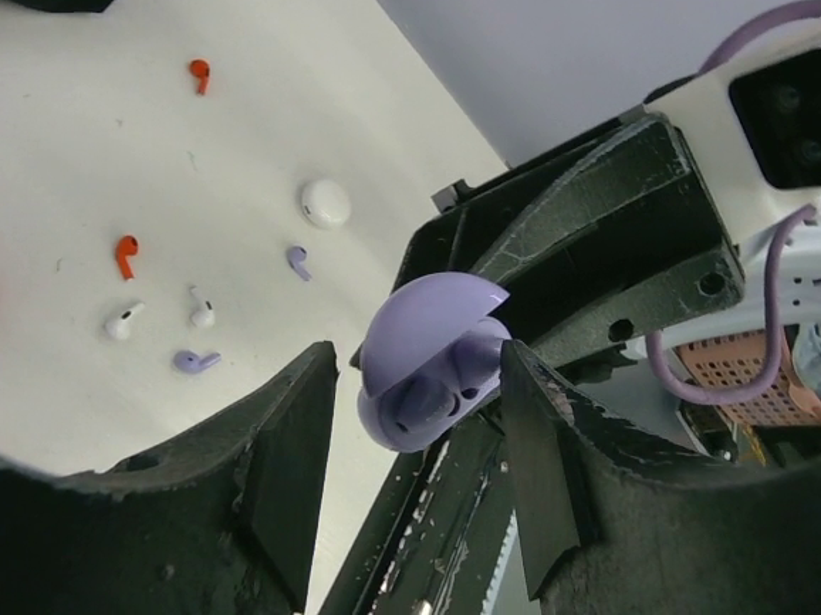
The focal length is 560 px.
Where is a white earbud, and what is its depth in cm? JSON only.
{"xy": [117, 324], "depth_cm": 37.3}
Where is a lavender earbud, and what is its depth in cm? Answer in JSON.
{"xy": [189, 362], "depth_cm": 40.0}
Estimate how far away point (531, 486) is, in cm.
10.3
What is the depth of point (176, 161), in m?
0.45
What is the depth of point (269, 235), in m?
0.49
